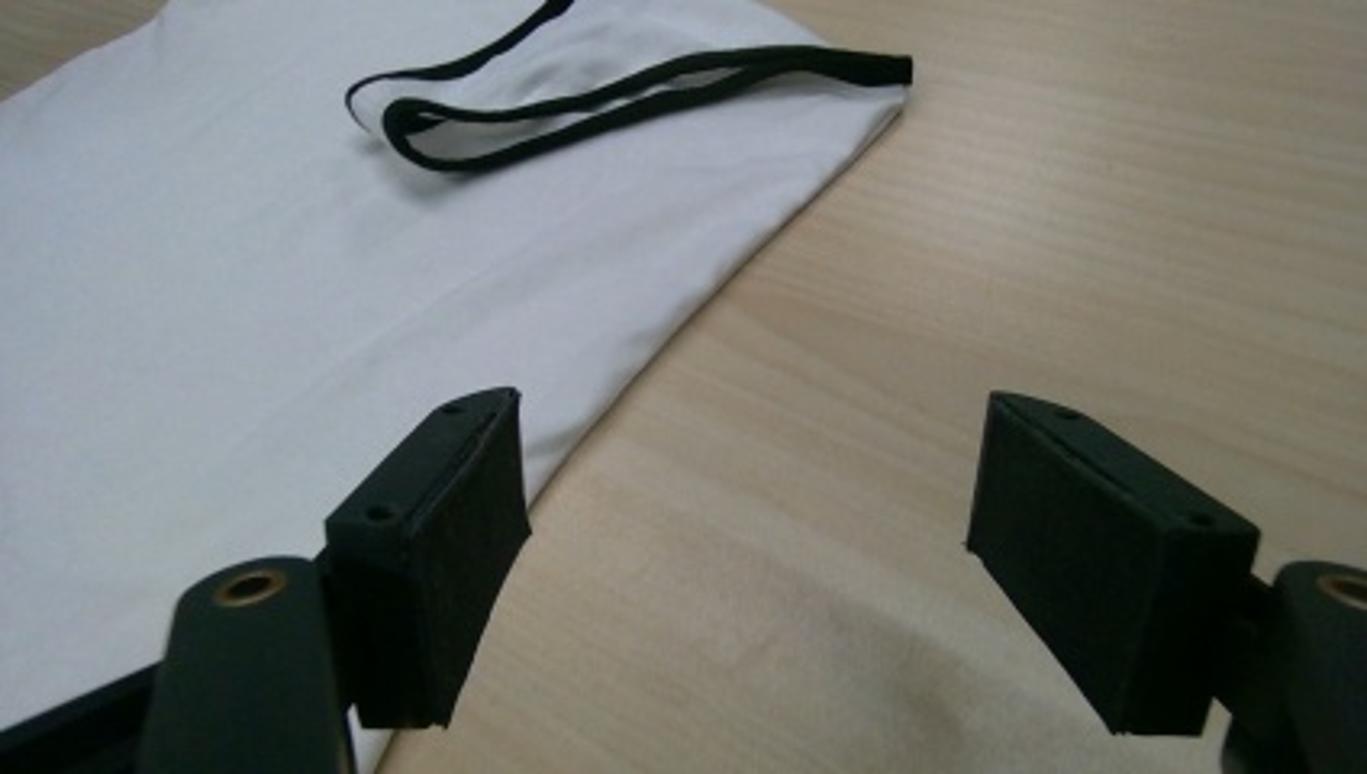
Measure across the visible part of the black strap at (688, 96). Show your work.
Actual size ~ 17.0 cm
Endpoints: (391, 142), (910, 63)
Apparent size = sqrt((910 - 391)**2 + (142 - 63)**2) = 525 px
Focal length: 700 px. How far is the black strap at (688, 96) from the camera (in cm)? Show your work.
Distance from the camera = focal length * actual size / apparent size = 700 * 17.0 / 525 = 22.7 cm
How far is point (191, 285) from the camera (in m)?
0.215
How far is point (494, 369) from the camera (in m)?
0.182
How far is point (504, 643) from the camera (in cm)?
14.1
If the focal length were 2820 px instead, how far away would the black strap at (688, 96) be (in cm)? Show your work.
Distance from the camera = focal length * actual size / apparent size = 2820 * 17.0 / 525 = 91.3 cm
